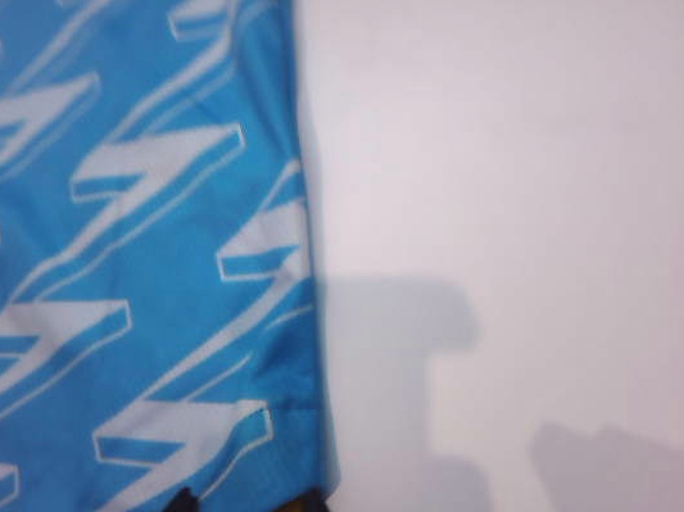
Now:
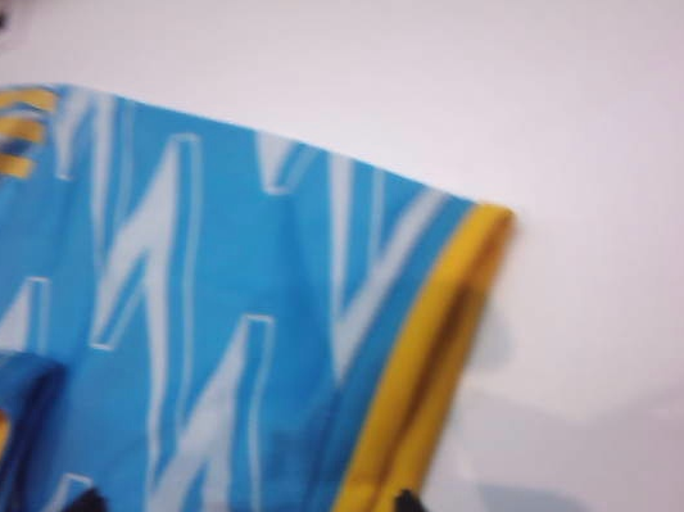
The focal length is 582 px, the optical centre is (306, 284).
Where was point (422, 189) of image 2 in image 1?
out of view
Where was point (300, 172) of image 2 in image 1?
out of view
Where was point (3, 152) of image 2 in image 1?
out of view
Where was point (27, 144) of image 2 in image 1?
out of view
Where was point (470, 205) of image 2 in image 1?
out of view
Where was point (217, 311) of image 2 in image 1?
out of view
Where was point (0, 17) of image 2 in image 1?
out of view
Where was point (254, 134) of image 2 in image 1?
out of view
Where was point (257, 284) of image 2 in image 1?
out of view
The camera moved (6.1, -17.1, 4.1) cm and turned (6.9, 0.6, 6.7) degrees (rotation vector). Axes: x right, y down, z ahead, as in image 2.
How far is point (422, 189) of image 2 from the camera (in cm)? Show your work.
In image 1: out of view, so can't triangulate
Depth by eye: about 19.3 cm
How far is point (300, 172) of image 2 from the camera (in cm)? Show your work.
In image 1: out of view, so can't triangulate
Depth by eye: about 21.7 cm
